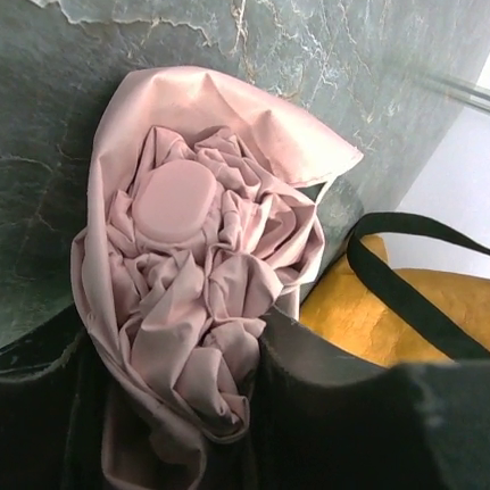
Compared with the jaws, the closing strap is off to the right.
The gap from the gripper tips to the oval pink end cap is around 5.3 cm.
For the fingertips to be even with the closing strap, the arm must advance 14.6 cm.
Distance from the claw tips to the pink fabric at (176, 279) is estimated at 5.6 cm.
